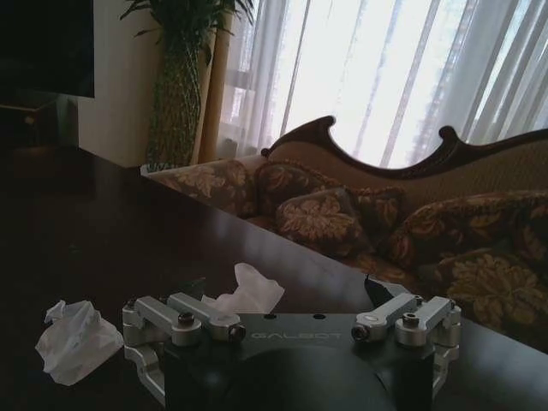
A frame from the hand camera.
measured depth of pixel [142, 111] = 270 cm
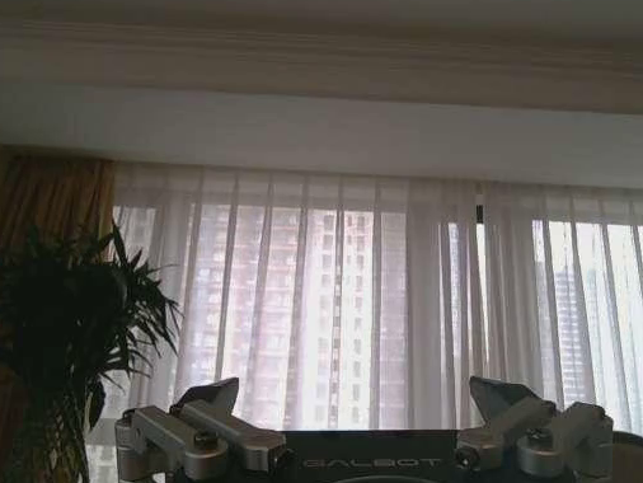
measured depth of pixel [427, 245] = 258 cm
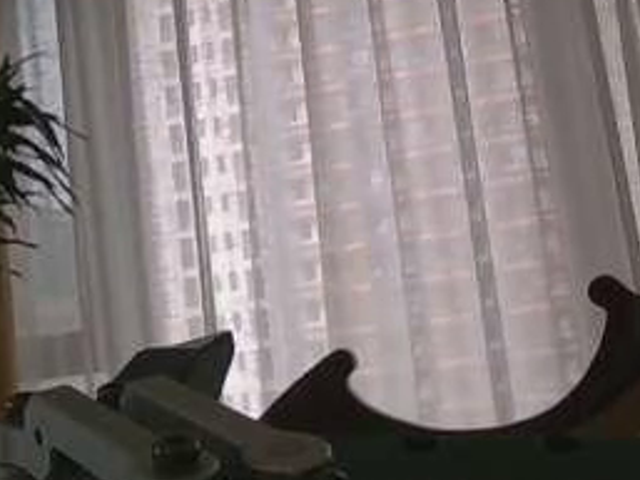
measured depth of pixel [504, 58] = 245 cm
